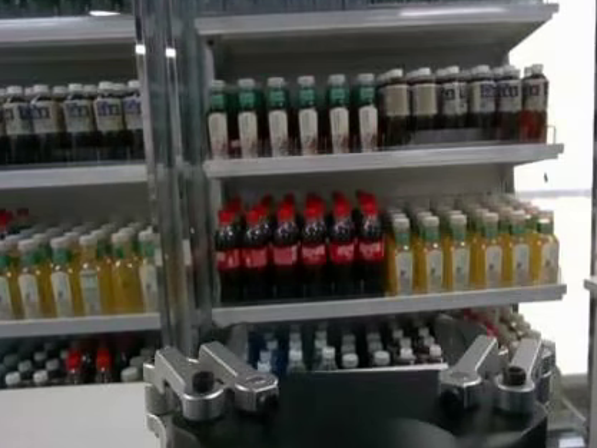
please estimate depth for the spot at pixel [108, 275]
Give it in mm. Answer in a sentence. I'd estimate 1185 millimeters.
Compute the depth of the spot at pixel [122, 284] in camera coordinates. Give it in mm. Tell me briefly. 1180 millimeters.
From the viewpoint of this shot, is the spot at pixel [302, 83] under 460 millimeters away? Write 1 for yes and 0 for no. 0
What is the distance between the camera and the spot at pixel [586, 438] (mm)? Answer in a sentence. I'd say 1033 millimeters.
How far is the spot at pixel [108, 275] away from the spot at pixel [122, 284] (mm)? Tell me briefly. Roughly 42 millimeters.
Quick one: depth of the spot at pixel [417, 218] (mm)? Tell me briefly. Roughly 1181 millimeters from the viewpoint.
